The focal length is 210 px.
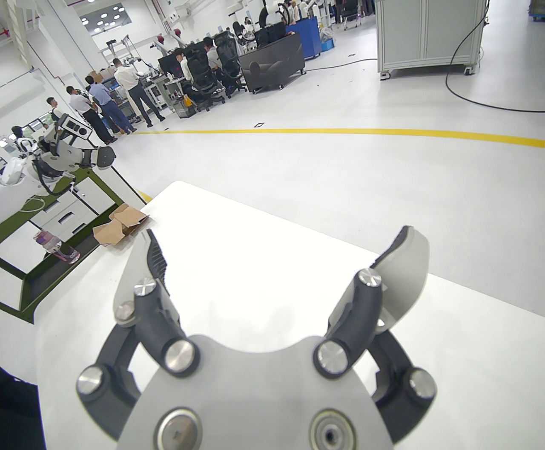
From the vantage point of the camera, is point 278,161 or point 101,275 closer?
point 101,275

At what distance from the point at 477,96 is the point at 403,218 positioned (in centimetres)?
163.6

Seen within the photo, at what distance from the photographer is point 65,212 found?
123.9 cm

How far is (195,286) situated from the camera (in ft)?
1.316

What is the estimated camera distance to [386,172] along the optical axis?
1.315m

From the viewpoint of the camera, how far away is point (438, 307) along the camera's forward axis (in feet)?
0.797

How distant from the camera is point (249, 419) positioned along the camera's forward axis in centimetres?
4.6

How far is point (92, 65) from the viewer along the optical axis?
4343 mm

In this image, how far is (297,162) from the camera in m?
1.737

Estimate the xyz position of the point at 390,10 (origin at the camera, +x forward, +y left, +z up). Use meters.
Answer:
(1.689, -1.153, 1.911)

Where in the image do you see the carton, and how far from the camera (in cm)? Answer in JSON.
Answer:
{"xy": [120, 223], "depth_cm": 58.8}

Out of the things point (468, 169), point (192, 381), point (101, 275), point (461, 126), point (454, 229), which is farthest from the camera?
point (461, 126)

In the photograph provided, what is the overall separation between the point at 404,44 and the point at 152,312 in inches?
112.52

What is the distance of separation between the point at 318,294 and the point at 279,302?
64 mm

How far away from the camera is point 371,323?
0.206 ft

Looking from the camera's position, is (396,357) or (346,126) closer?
(396,357)

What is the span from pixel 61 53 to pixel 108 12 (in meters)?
2.459

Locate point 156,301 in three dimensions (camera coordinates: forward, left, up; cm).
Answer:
(7.3, 4.2, -3.2)

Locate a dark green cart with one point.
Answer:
[50,259]
